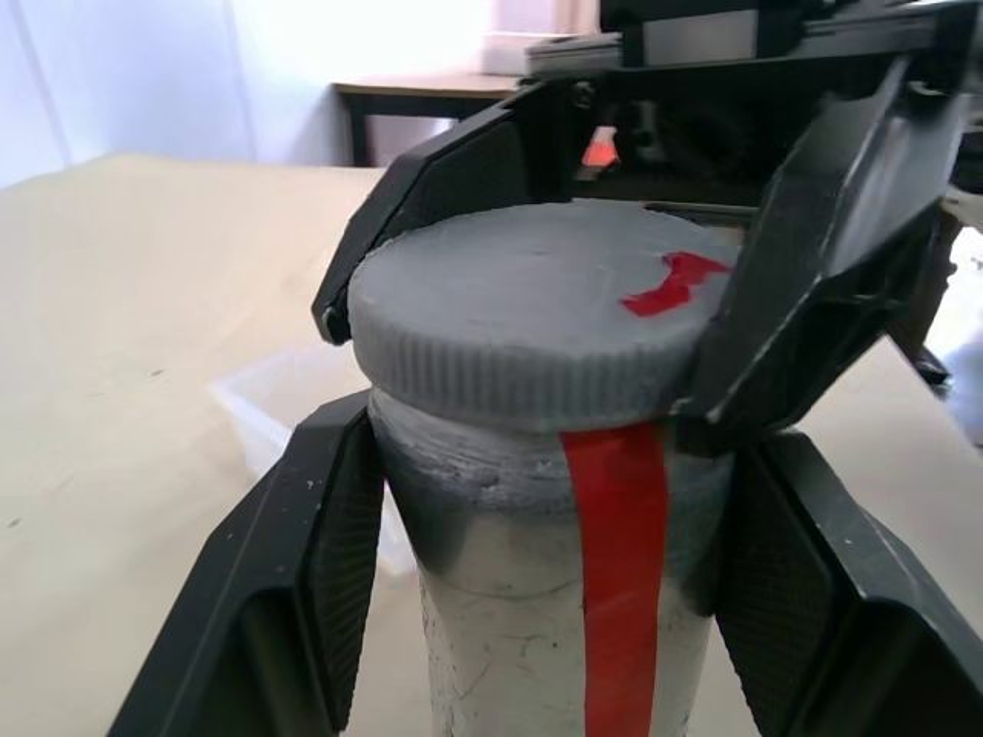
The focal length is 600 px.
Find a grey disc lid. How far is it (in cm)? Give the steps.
Position in the image: (496, 318)
Edge pixels: (350, 316), (711, 316)
Apparent size = 711 − 350 = 361 px
Physical size ≈ 4.1 cm
Distance from the camera = focal length × physical size / apparent size = 600 × 4.1 / 361 = 6.8 cm
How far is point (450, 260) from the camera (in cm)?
8.1
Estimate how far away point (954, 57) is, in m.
0.087
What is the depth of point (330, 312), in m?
0.087
